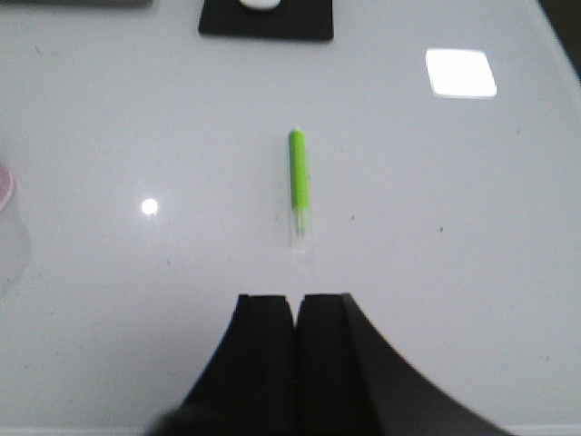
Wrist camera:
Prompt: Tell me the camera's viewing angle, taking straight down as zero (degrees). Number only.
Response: 30

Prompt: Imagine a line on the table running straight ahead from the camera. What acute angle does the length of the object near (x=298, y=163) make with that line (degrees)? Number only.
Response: 6

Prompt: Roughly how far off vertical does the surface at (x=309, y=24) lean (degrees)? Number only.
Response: 89

